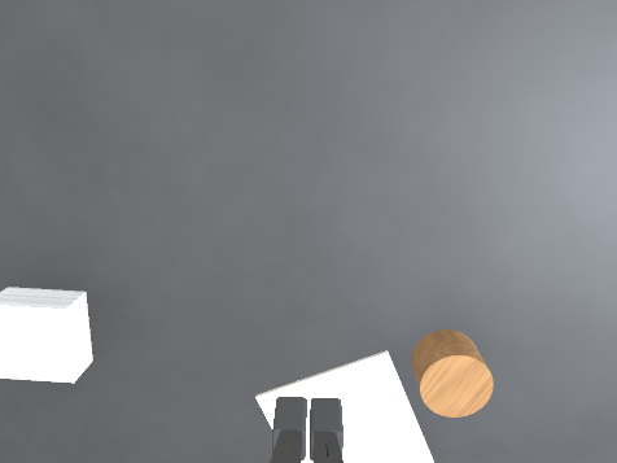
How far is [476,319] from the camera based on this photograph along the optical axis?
281 mm

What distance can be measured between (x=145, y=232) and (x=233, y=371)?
0.103 metres

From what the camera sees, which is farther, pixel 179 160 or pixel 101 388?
pixel 101 388

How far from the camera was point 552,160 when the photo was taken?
0.251 metres

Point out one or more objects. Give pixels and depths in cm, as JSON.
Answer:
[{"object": "cylinder", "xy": [451, 374], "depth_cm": 26.0}, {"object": "block", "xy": [38, 333], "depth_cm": 26.5}, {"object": "tile", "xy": [366, 411], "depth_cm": 29.9}]

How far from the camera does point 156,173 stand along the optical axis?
26.1 centimetres

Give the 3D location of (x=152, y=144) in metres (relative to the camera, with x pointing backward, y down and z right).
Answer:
(-0.256, -0.047, -0.085)

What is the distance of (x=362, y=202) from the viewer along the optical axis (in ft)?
0.859

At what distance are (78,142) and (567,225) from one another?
0.896 feet

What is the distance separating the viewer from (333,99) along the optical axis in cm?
24.6

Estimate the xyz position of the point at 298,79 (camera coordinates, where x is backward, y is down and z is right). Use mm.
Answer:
(-244, -79, -5)

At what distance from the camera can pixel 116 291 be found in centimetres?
28.3

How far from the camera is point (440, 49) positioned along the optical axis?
23.7 cm

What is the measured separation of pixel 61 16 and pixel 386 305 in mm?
234

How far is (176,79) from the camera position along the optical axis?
0.806ft

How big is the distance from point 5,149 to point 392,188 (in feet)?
0.705
